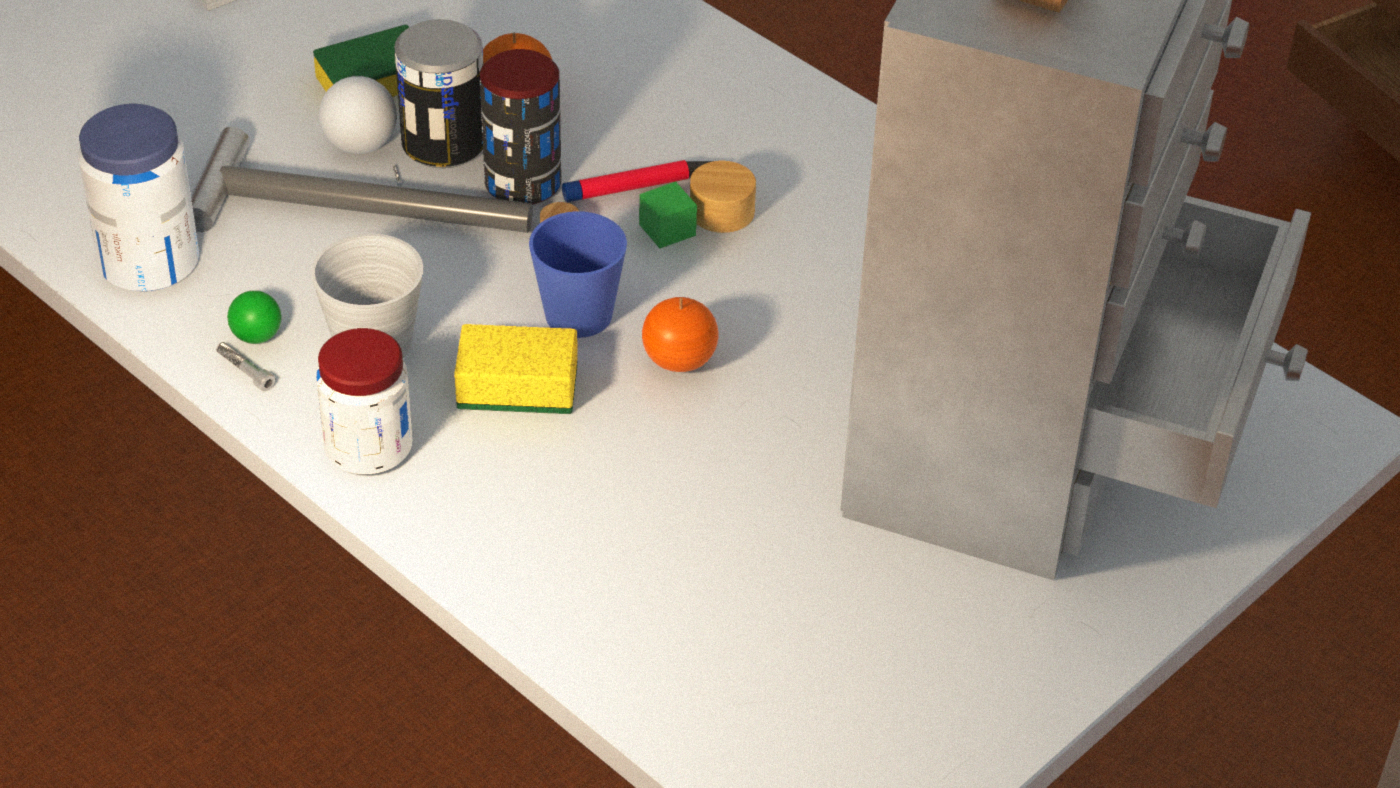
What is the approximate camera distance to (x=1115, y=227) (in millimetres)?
1675

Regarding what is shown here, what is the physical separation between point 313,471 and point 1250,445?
726mm

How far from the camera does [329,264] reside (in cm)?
204.9

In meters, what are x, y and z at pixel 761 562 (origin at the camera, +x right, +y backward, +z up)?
(0.046, -1.920, -0.125)

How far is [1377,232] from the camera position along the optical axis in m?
3.31

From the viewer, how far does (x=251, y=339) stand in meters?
2.06

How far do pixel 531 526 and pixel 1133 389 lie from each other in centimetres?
45.9

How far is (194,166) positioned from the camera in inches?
87.92

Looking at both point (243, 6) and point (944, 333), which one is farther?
point (243, 6)

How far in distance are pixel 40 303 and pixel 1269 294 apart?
1760 millimetres

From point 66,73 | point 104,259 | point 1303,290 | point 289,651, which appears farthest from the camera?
point 1303,290

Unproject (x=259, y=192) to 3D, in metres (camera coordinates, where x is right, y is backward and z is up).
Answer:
(-0.372, -2.188, 0.170)

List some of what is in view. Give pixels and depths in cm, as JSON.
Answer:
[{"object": "can", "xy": [440, 92], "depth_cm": 217.7}, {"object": "cup", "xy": [369, 285], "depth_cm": 208.0}]

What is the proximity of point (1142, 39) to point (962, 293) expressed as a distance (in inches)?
8.83

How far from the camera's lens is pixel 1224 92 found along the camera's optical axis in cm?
351.4

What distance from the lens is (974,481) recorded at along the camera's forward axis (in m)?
1.88

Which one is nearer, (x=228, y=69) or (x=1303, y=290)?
(x=228, y=69)

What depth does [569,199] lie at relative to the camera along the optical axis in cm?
220.2
